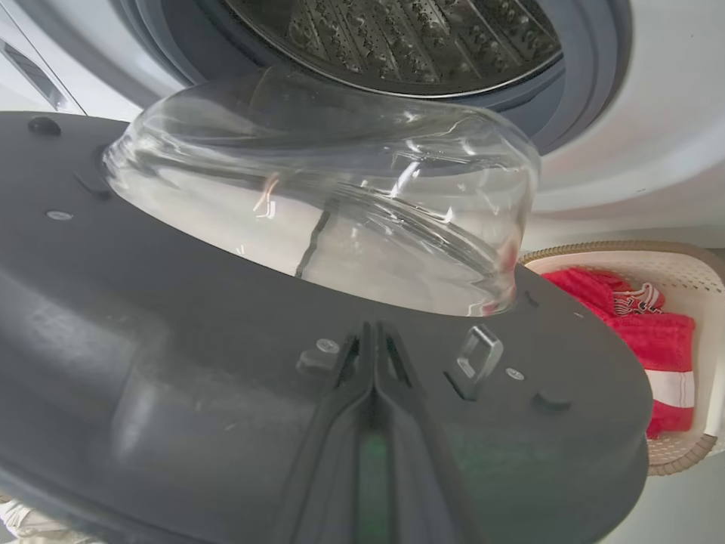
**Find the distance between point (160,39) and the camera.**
about 238 millimeters

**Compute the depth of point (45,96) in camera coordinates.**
about 358 millimeters

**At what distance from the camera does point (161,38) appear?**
about 237 millimeters

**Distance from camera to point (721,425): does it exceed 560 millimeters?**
nope

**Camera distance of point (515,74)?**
about 361 millimeters

